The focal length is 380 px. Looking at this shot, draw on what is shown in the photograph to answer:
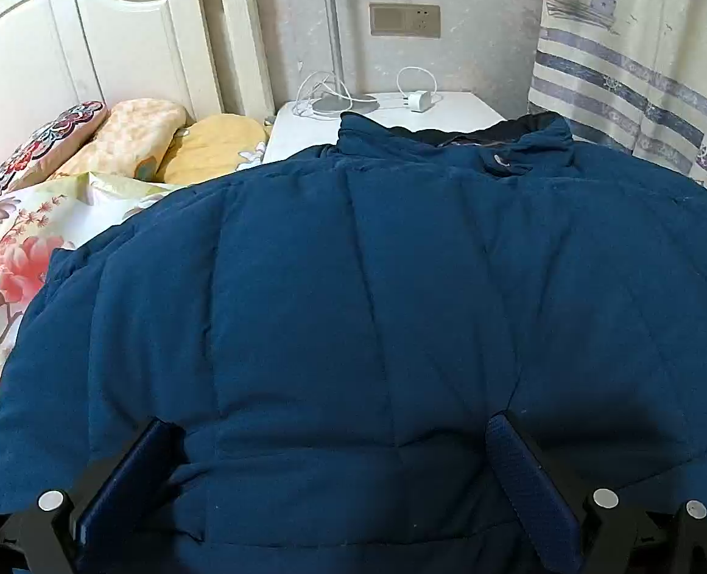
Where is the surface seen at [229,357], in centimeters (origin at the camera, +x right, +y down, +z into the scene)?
(-3.6, 2.0, 10.2)

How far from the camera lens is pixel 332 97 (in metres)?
0.83

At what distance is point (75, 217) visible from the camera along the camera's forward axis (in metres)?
0.25

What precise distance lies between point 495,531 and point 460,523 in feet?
0.03

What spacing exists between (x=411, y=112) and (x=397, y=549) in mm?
822

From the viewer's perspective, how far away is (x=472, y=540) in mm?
77

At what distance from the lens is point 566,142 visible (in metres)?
0.23

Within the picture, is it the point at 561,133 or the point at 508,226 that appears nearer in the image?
the point at 508,226

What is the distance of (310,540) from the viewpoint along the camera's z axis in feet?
0.25

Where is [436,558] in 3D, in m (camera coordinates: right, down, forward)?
(0.022, 0.066, 0.073)

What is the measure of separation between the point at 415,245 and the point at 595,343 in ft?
0.23

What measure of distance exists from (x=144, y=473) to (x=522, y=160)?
0.844 ft

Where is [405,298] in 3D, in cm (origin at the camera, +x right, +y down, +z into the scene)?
(1.6, 0.3, 11.4)

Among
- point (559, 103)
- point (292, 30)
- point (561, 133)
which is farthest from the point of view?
point (292, 30)

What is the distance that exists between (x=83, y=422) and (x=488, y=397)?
0.413ft

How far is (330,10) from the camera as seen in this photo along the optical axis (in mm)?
703

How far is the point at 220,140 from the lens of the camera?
2.343 ft

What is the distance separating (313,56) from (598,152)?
30.62 inches

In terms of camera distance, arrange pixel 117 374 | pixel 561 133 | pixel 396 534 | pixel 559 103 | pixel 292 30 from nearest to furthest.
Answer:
pixel 396 534 → pixel 117 374 → pixel 561 133 → pixel 559 103 → pixel 292 30

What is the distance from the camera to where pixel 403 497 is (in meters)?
0.08

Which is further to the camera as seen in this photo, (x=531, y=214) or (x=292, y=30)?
(x=292, y=30)

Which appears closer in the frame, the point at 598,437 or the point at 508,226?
the point at 598,437

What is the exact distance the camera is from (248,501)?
8.1cm
